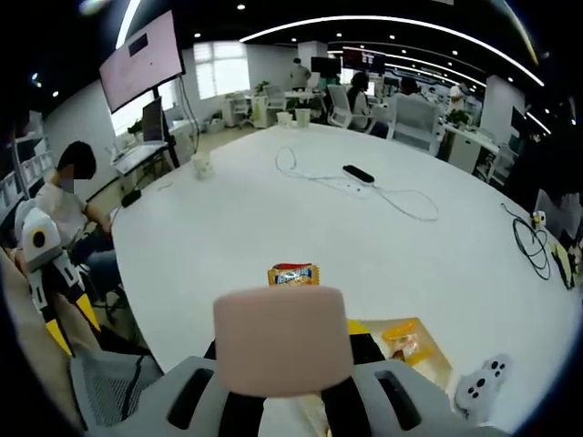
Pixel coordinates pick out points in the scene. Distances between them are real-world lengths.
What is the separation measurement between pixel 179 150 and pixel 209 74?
3.25 meters

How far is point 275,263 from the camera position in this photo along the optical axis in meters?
0.34

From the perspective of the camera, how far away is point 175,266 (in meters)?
0.34

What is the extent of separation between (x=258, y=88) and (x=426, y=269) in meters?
4.37

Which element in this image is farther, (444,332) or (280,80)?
(280,80)

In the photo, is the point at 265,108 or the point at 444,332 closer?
the point at 444,332

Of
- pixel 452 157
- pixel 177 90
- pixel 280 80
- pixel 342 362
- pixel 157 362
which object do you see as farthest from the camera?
pixel 280 80

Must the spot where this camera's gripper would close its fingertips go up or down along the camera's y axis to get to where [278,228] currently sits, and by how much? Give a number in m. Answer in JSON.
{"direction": "up", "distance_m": 0.048}

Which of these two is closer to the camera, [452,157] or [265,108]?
[452,157]

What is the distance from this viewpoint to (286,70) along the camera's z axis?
4.61 m

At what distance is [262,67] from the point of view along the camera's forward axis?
4107 millimetres

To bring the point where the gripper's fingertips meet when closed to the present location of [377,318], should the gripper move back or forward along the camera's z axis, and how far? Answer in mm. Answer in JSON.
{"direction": "forward", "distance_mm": 127}

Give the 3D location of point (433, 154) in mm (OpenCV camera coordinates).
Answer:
(1268, -656, 1351)

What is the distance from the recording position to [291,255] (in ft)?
1.17

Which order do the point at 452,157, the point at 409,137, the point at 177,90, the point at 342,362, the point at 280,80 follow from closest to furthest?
the point at 342,362, the point at 409,137, the point at 452,157, the point at 177,90, the point at 280,80

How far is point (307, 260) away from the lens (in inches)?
13.59

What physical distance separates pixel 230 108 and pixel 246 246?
15.081 feet

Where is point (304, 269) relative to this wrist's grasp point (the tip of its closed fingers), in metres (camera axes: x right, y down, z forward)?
(-0.004, -0.020, 0.027)

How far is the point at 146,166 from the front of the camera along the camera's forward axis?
2547 mm

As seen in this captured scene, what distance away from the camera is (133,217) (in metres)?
0.48

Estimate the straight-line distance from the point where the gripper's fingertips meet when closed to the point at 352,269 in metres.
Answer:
0.22

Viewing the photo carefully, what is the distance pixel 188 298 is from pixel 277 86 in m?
3.89

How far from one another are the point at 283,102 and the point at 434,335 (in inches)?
150.61

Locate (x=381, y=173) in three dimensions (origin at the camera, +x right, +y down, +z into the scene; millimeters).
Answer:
(288, -175, 584)

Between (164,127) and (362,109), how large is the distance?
1869 millimetres

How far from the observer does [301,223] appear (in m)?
0.42

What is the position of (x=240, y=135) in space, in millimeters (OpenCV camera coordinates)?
(-1117, -1831, 3486)
